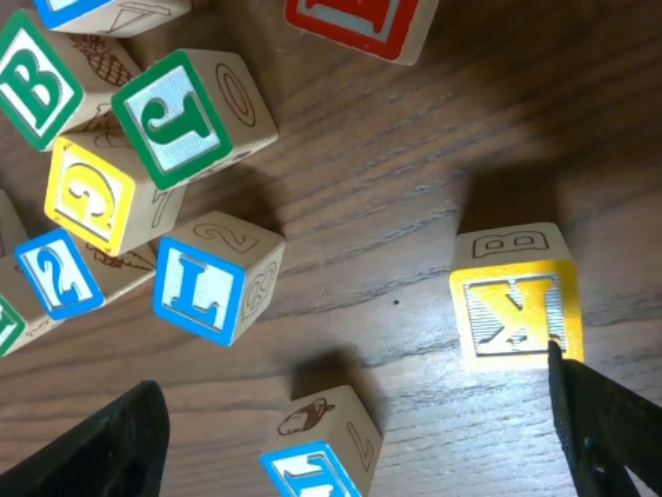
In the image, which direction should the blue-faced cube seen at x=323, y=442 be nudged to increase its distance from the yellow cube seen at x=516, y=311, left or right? Left.
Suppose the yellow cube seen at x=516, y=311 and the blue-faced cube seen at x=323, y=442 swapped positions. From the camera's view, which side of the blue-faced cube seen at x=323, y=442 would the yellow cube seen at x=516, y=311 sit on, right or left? Left.
